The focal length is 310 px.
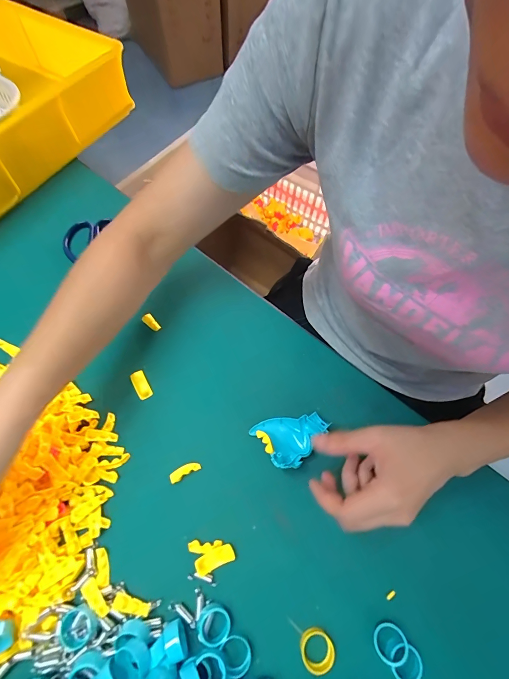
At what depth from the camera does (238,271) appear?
0.95 meters

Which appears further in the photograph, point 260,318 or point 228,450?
point 260,318

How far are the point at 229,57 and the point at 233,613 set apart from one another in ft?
9.69

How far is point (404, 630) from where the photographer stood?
0.865ft

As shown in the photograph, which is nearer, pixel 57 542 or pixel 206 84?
pixel 57 542

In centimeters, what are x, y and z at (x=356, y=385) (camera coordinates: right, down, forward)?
(11.4, 5.1, 34.7)

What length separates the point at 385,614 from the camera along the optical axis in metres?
0.27

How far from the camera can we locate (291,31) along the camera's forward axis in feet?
0.58

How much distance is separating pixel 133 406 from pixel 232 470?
0.410ft

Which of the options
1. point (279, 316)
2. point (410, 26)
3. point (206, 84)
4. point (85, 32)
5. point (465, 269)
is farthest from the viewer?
point (206, 84)

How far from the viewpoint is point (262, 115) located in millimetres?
207

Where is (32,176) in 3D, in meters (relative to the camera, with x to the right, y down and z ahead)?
(-0.319, -0.235, 0.448)

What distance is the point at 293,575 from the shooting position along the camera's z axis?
27.6 cm

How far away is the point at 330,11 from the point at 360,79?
3.5cm

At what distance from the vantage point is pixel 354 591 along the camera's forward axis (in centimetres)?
27.4

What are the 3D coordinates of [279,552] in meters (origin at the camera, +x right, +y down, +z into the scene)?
(0.023, 0.192, 0.281)

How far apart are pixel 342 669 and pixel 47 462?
0.30 m

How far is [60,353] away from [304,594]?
291 mm

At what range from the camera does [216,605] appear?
0.26 meters

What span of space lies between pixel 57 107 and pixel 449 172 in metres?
0.50

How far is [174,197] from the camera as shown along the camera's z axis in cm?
25.9

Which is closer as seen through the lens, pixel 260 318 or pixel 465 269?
pixel 465 269

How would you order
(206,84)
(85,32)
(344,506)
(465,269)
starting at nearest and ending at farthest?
(465,269) < (344,506) < (85,32) < (206,84)
